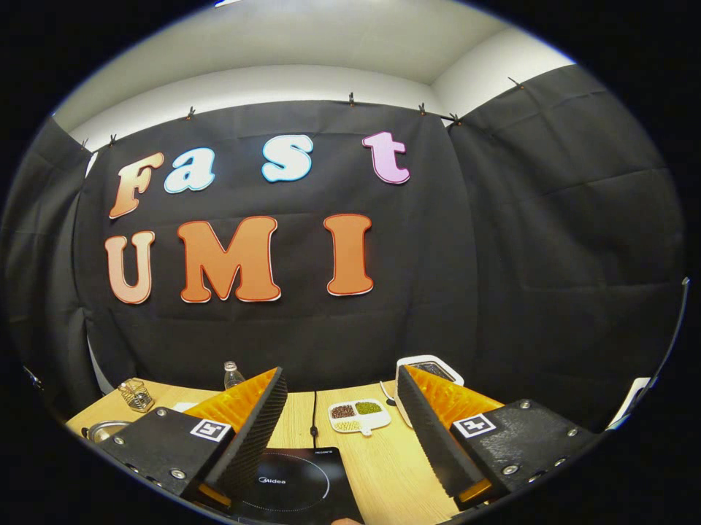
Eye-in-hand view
If I drew a straight line from point 423,116 to point 426,172, how long would it be (centimetres)?
43.7 cm.
Point 396,358 is less than 40 cm from camera, true? Write 1 for yes and 0 for no.
0
Seen from the camera, which is farther off, point 228,303 or point 431,238?
Point 431,238.
Please identify which of point 423,116 and point 332,402 is nearest the camera.
Point 332,402.
What is the distance between the camera and point 426,172 (centimetres)?
89.6 cm.
Find the real distance, not the image one, between point 332,402 and point 431,238. In centimetres, please.
74.3 cm.
